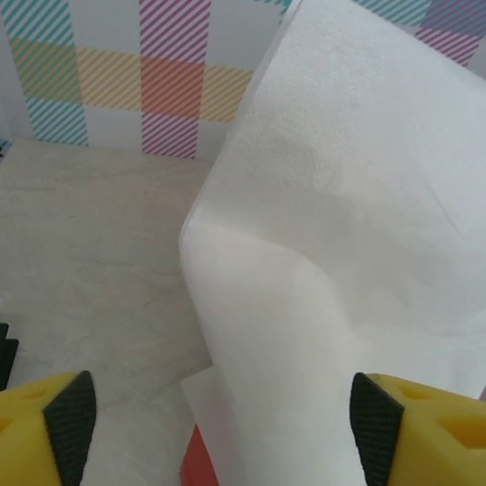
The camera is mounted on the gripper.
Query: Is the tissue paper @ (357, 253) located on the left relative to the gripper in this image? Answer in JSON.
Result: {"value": false}
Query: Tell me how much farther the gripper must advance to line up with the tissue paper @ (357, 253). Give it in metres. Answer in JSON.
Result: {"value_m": 0.062}
